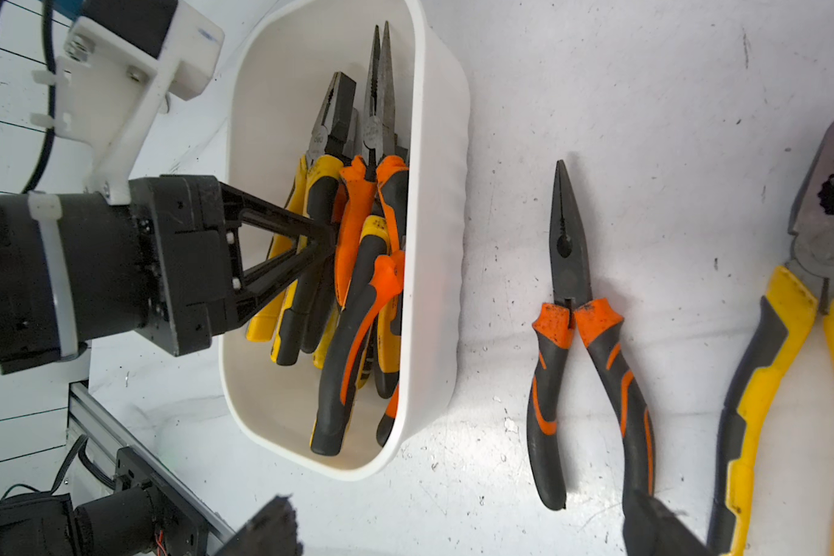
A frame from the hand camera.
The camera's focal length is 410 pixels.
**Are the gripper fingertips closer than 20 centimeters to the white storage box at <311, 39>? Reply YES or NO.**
NO

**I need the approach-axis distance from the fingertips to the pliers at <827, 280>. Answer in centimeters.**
7.1

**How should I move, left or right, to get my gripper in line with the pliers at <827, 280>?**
right

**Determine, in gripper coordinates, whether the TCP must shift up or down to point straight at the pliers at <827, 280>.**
up

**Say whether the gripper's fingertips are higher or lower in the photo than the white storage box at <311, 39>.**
lower

